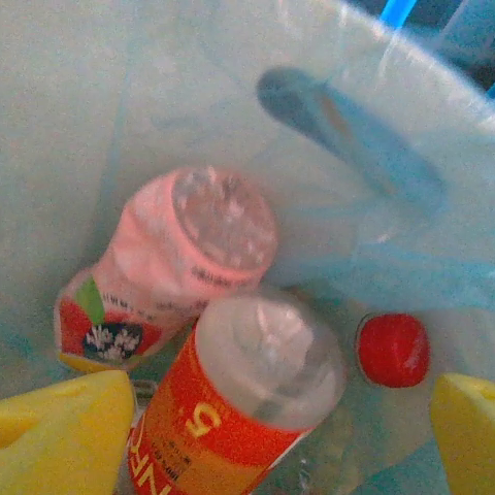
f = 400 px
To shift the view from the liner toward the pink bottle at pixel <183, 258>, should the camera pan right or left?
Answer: left
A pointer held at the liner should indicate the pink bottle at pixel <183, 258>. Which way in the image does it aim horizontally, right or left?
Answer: left
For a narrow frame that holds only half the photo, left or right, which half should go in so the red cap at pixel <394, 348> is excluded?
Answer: left
